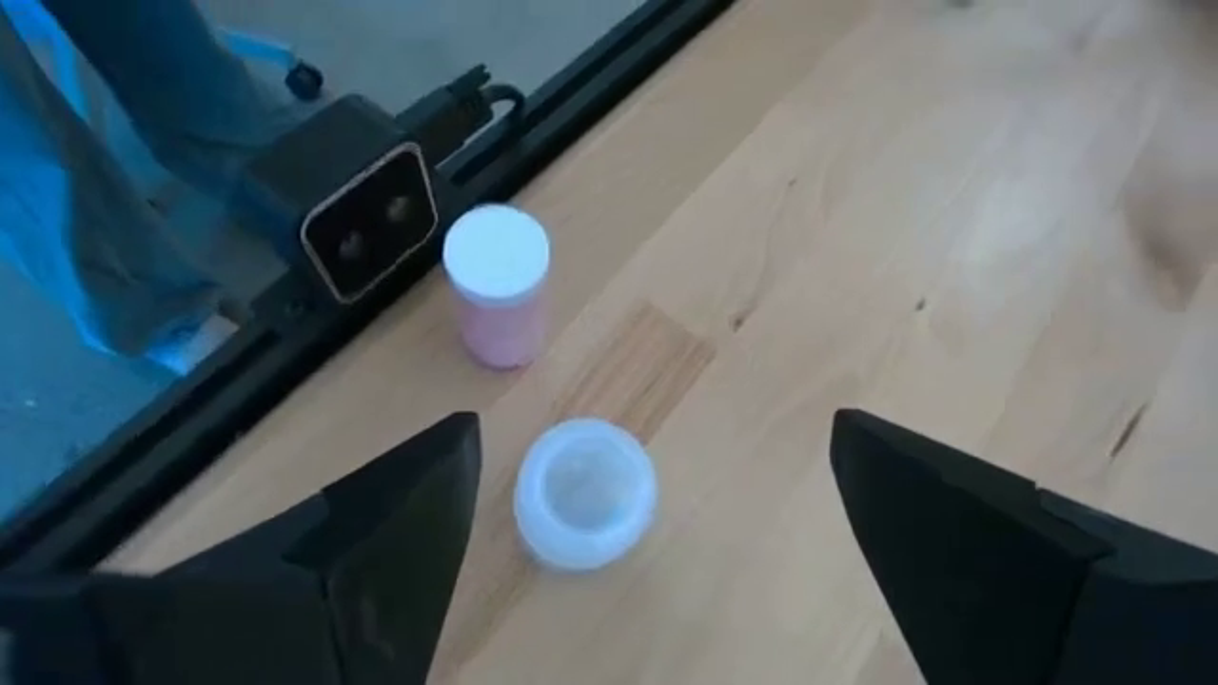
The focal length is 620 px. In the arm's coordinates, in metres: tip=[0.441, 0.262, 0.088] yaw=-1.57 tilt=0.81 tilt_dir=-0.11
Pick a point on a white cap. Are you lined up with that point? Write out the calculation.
White cap: at (585, 484)
Going straight down, the gripper lands at: (633, 491)
Gap right in the picture ≈ -0.011 m
Gap up in the picture ≈ 0.001 m
Picture right, in the arm's axes = (cos(yaw), sin(yaw)) = (cos(-1.57), sin(-1.57)) = (0.001, -1.000)
Picture up, in the arm's axes = (-sin(yaw), cos(yaw)) = (1.000, 0.001)
Move = gap right × picture right + gap up × picture up = -0.011 × (0.001, -1.000) + 0.001 × (1.000, 0.001) = (0.001, 0.011) m
New position = tip + move = (0.441, 0.262) + (0.001, 0.011) = (0.442, 0.273) m
Length of the move = √(0.001² + 0.011²) = 0.011 m
Lined up (within 0.02 m)? 0.011 < 0.02, so yes
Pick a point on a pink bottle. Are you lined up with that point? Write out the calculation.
Pink bottle: at (497, 244)
Going straight down, the gripper lands at: (633, 491)
Gap right in the picture ≈ -0.035 m
Gap up in the picture ≈ 0.060 m
Picture right, in the arm's axes = (cos(yaw), sin(yaw)) = (cos(-1.57), sin(-1.57)) = (0.001, -1.000)
Picture up, in the arm's axes = (-sin(yaw), cos(yaw)) = (1.000, 0.001)
Move = gap right × picture right + gap up × picture up = -0.035 × (0.001, -1.000) + 0.060 × (1.000, 0.001) = (0.060, 0.035) m
New position = tip + move = (0.441, 0.262) + (0.060, 0.035) = (0.501, 0.297) m
Length of the move = √(0.060² + 0.035²) = 0.069 m
Lined up (within 0.02 m)? 0.069 ≥ 0.02, so no
